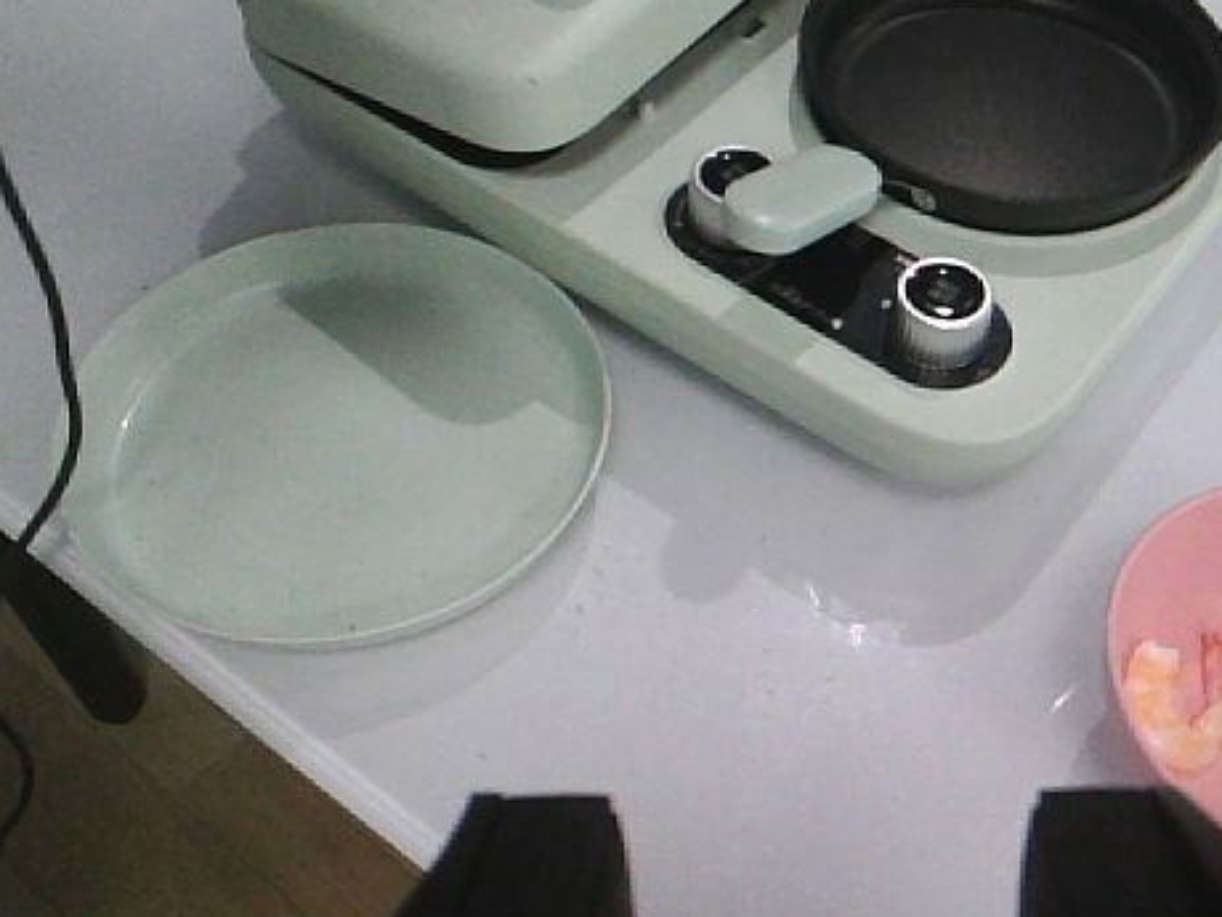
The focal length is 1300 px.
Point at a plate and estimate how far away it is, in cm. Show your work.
Position in the image: (346, 421)
Endpoints: (86, 411), (602, 458)
Apparent size = sqrt((602 - 86)^2 + (458 - 411)^2) = 518 px
Actual size: about 17.9 cm
Distance from the camera = focal length * actual size / apparent size = 1300 * 17.9 / 518 = 44.9 cm
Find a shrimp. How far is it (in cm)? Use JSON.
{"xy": [1186, 740], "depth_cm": 40.7}
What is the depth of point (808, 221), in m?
0.403
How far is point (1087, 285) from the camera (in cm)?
45.3
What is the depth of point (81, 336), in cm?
49.4
